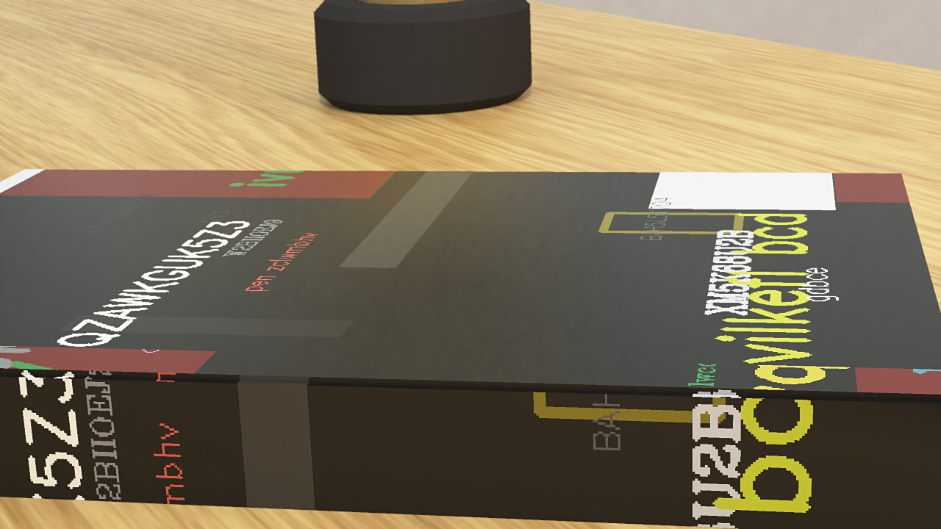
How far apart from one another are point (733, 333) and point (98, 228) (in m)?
0.140

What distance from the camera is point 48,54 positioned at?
28.28 inches

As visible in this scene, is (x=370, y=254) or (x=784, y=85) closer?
(x=370, y=254)

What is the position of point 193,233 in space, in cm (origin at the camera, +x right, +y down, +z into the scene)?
(-5.4, -0.6, 32.9)

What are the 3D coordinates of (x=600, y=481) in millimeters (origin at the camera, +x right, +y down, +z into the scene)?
(19, 31, 240)

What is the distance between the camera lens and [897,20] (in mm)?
3011

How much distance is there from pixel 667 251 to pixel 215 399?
9.5cm

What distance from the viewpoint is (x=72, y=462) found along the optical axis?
0.255 meters

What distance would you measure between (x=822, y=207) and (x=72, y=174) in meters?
0.170

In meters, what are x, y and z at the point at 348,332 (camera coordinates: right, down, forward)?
(-0.019, 0.011, 0.265)

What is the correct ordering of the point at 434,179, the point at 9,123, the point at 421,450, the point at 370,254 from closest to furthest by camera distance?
the point at 421,450, the point at 370,254, the point at 434,179, the point at 9,123

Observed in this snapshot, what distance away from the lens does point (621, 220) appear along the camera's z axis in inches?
12.86

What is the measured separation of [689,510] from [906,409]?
0.034 meters

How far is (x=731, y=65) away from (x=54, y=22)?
36.4cm

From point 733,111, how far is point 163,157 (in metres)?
0.181

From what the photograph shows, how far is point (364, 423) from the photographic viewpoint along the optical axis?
244mm

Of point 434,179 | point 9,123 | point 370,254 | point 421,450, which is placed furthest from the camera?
point 9,123

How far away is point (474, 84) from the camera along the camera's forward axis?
55.0 centimetres

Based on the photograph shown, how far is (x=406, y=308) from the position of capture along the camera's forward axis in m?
0.276

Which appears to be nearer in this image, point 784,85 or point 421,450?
point 421,450

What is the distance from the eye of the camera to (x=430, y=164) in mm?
479

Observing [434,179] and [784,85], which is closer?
[434,179]

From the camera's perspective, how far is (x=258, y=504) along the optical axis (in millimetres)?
251
